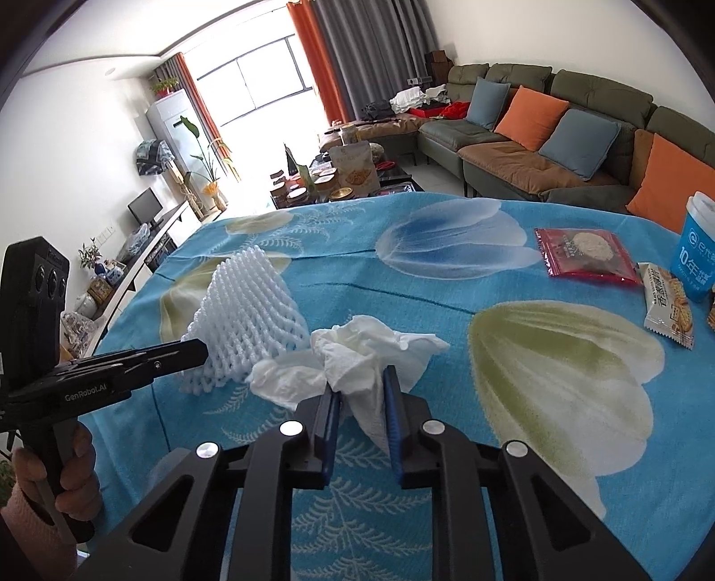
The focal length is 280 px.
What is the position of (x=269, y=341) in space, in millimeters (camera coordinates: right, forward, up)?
(-55, 163, -31)

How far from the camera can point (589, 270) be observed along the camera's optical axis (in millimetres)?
140

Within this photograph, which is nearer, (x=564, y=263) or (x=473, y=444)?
(x=473, y=444)

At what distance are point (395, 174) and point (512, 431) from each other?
46.20 inches

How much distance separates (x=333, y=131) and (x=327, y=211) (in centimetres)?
248.7

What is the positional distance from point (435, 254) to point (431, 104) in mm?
2615

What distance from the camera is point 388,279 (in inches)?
7.48

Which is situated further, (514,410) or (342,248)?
(342,248)

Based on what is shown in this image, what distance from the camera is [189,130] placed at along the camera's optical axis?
235.1cm

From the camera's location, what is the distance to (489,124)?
146.0cm

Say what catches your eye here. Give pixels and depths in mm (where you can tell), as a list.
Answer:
- cracker packet (668, 309)
- red snack packet (585, 259): 146 mm
- crumpled white tissue (362, 358): 108 mm
- cluttered coffee table (340, 178): 982 mm
- blue paper cup (697, 250)

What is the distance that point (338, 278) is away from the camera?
8.02 inches

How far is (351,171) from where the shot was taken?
3.167ft

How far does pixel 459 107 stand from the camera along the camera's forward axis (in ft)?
5.802

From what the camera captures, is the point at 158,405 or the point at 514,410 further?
the point at 158,405

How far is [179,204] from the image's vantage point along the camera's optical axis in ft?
8.451

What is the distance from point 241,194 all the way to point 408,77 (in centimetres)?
258.5

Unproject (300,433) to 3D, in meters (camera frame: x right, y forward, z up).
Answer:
(-0.017, 0.071, -0.042)
